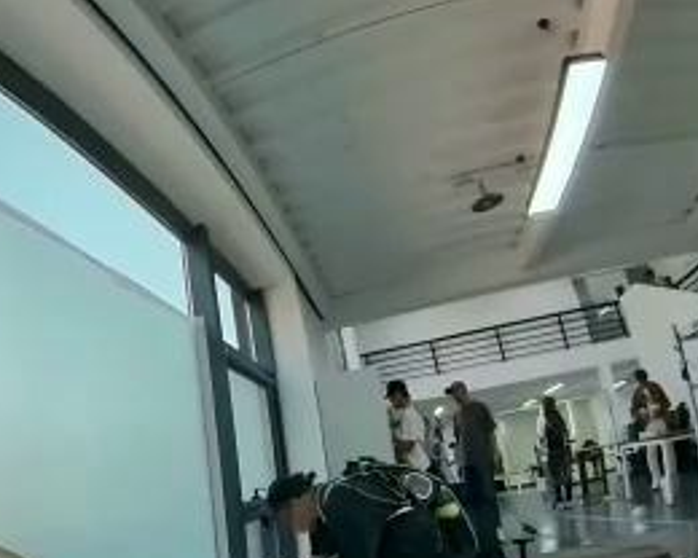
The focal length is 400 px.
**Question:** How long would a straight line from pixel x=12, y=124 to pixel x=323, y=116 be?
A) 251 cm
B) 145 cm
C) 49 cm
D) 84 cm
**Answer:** B

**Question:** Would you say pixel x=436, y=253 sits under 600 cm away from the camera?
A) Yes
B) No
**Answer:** A

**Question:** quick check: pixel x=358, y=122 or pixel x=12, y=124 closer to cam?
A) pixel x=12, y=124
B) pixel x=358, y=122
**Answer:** A

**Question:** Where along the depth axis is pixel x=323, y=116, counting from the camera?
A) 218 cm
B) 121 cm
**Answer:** A

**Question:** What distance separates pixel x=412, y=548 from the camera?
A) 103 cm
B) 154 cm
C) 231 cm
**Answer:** B

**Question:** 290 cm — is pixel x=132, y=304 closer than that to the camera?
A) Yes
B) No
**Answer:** A

